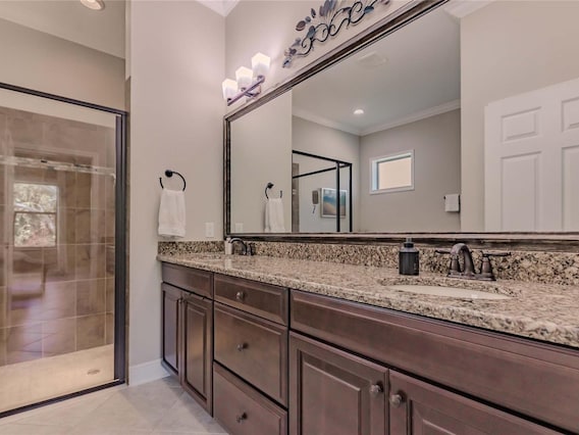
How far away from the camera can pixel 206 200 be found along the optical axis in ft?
8.41

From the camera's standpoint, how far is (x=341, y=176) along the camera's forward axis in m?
1.76

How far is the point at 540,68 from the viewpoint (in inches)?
43.6

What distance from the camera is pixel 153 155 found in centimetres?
230

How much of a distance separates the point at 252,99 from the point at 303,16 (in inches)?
25.6

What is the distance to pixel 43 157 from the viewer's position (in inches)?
108

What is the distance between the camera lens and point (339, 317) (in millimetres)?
1003

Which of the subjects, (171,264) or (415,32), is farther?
(171,264)

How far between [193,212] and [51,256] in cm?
138

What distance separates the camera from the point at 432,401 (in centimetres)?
76

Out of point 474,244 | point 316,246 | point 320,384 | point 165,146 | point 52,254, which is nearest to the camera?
point 320,384

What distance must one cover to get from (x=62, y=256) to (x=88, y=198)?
0.54 meters

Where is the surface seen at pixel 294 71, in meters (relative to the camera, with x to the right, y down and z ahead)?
(0.03, -0.93, 2.09)

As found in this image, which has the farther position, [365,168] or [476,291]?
[365,168]

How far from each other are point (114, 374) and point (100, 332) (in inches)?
31.0

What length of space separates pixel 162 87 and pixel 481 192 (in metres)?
2.17

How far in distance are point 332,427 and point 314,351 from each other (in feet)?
0.73

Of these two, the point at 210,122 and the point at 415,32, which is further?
the point at 210,122

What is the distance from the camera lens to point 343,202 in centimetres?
177

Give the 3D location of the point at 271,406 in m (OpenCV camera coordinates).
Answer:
(-0.07, 0.73, 1.25)

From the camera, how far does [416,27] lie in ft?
4.74

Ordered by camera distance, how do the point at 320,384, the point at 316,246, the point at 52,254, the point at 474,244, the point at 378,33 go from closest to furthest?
the point at 320,384 → the point at 474,244 → the point at 378,33 → the point at 316,246 → the point at 52,254

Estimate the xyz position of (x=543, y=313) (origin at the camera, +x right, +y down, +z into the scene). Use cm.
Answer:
(52, 20, 66)
